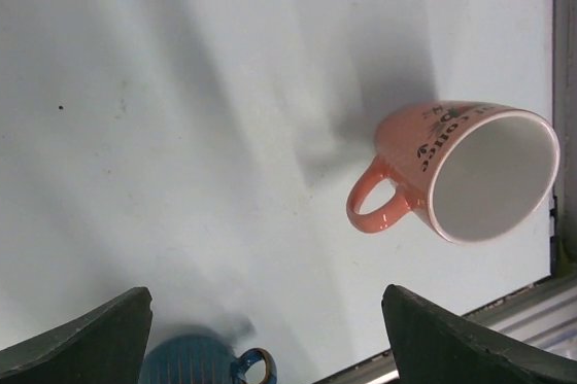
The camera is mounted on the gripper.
Sorting the tan mug at pixel (472, 165) and the blue-grey mug at pixel (183, 364) by pixel x in ascending order, which comes first, the tan mug at pixel (472, 165) or the blue-grey mug at pixel (183, 364)?
1) the tan mug 2) the blue-grey mug

2)

Which side of the blue-grey mug at pixel (183, 364) is its near side to the gripper, left or right, as the camera sees it?
1) left 2) right

2)

